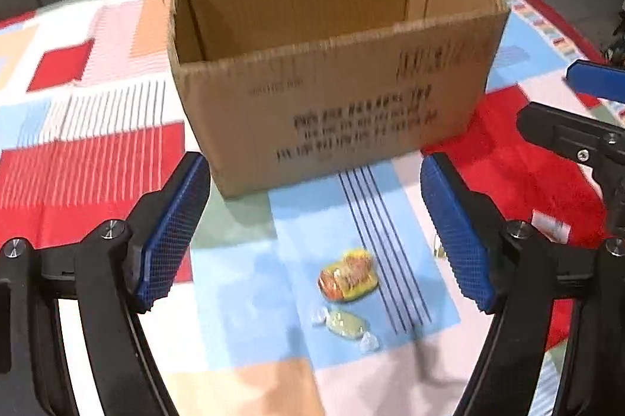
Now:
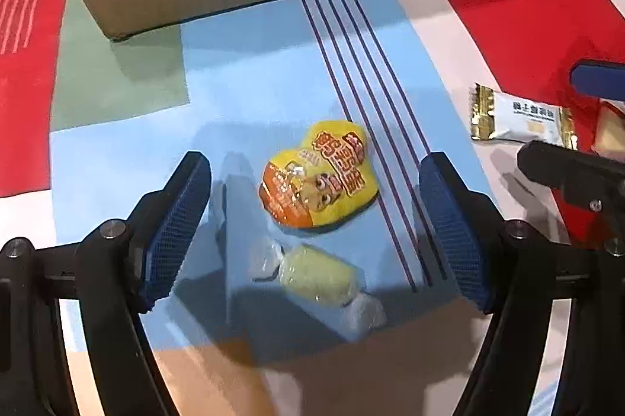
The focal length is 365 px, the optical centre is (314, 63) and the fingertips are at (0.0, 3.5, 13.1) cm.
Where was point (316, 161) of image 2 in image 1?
[346, 268]
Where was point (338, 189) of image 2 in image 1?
[356, 282]
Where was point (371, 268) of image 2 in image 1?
[373, 321]
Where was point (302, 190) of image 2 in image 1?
[338, 282]
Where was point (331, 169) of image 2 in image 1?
[353, 272]
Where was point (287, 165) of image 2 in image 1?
[331, 270]
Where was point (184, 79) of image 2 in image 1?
[273, 225]
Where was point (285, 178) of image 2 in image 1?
[330, 276]
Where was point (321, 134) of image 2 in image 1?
[349, 256]
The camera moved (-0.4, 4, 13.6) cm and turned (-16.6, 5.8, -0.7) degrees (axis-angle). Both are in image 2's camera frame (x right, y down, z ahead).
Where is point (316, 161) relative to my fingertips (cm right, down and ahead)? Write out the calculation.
In image 1: (346, 268)
Lens distortion: too large to triangulate
Depth by eye ≈ 12.2 cm
Right of the camera = (x − centre x) × depth / focal length = (316 − 314) × 12.2 / 365 = 0.1 cm
Down from the camera = (y − centre y) × depth / focal length = (161 − 63) × 12.2 / 365 = 3.3 cm
From the fingertips = (right, down, depth) − fingertips = (0.1, 3.3, 12.2) − (0.0, 3.5, 13.1) = (0.1, -0.2, -0.9) cm
Between the fingers? yes
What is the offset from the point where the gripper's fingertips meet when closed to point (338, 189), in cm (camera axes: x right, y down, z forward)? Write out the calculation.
In image 1: (356, 282)
Lens distortion: too large to triangulate
Depth by eye ≈ 11.9 cm
Right of the camera ≈ 0.8 cm
Down from the camera ≈ 4.3 cm
From the fingertips = (right, down, depth) − fingertips = (0.8, 4.3, 11.9) − (0.0, 3.5, 13.1) = (0.8, 0.8, -1.2) cm
Between the fingers? yes
